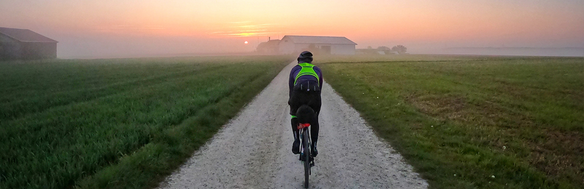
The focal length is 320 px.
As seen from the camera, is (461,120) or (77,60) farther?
(77,60)

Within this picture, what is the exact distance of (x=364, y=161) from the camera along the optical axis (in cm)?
657

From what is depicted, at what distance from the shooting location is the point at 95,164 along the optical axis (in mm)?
5836

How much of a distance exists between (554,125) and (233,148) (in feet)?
32.7

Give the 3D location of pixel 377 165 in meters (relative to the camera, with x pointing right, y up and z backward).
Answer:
(1.69, -1.40, -6.35)

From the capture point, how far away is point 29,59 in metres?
49.6

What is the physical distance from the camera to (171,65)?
4247cm

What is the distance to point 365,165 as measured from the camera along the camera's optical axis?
634cm

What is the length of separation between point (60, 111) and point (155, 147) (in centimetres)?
650

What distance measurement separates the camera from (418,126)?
9.70 m

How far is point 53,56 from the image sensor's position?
2414 inches

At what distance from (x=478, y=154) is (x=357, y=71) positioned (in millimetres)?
23408

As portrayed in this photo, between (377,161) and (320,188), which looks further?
(377,161)

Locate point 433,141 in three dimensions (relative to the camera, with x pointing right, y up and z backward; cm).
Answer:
(358, -119, -810)

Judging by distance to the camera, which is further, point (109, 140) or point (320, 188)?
point (109, 140)

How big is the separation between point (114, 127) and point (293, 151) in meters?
5.63

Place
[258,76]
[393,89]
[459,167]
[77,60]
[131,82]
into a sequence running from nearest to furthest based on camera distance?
[459,167] → [393,89] → [131,82] → [258,76] → [77,60]

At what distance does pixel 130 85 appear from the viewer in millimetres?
19766

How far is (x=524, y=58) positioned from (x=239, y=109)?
65730mm

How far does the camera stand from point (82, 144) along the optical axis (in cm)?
691

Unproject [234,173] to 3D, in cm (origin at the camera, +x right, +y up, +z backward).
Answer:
(-106, -146, -594)

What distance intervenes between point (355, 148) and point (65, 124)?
25.8 ft

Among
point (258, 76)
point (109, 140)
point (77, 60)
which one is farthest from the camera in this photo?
point (77, 60)
